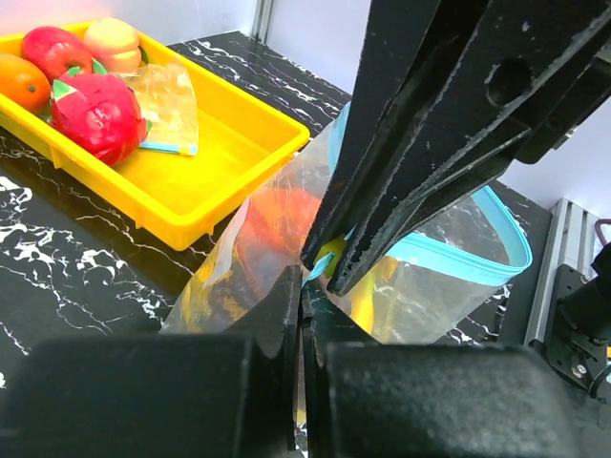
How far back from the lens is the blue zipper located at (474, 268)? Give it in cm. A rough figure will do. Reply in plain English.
The camera is separated from the blue zipper located at (474, 268) by 17 centimetres.
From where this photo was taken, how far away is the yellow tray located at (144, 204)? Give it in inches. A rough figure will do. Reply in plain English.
The z-distance from the camera to the yellow tray located at (144, 204) is 13 inches.
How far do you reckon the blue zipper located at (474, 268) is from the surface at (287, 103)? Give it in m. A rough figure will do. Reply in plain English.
A straight line from the blue zipper located at (474, 268) to the surface at (287, 103) would be 0.56 metres long.
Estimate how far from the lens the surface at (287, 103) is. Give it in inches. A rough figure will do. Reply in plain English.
From where the picture was taken, the surface at (287, 103) is about 26 inches away.
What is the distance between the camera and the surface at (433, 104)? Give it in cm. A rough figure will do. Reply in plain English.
In camera coordinates, the surface at (433, 104) has a depth of 9 centimetres.
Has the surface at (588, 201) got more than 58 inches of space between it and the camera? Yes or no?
no
